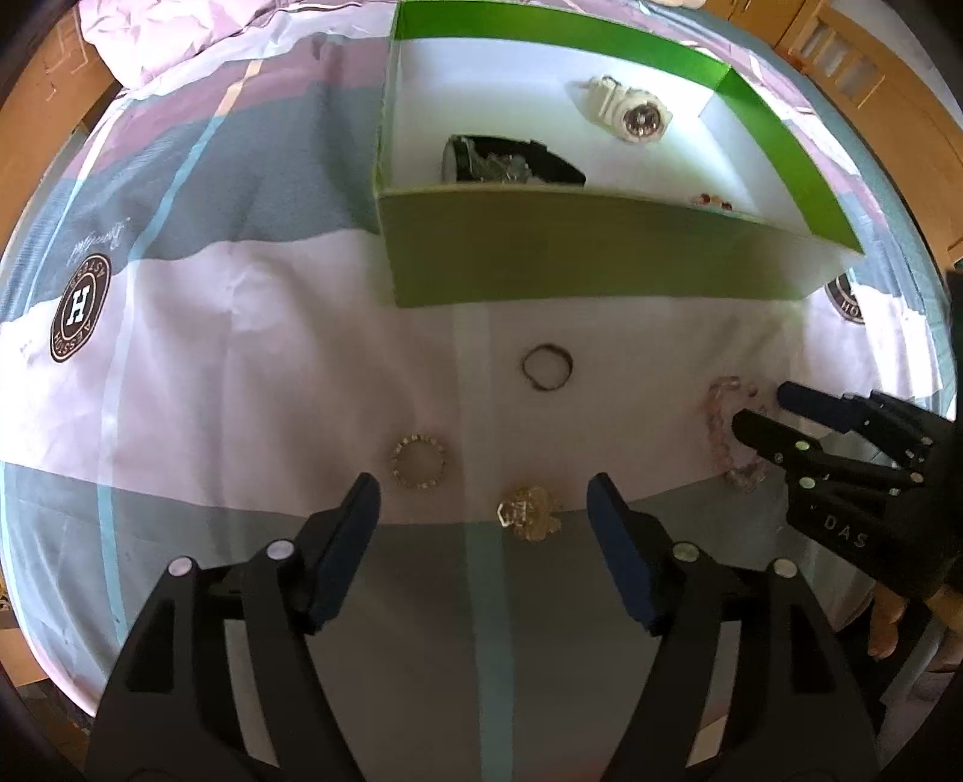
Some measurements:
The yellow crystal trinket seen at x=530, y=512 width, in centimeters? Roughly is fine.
About 2 cm.

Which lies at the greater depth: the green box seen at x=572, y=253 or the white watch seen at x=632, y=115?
The white watch, it's more distant.

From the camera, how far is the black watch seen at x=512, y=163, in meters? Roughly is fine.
The camera is 0.17 m from the black watch seen at x=512, y=163.

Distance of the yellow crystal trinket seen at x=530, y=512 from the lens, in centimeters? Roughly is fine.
13 cm.

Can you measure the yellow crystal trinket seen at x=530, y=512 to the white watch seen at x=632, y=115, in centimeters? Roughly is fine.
It comes to 25 cm.

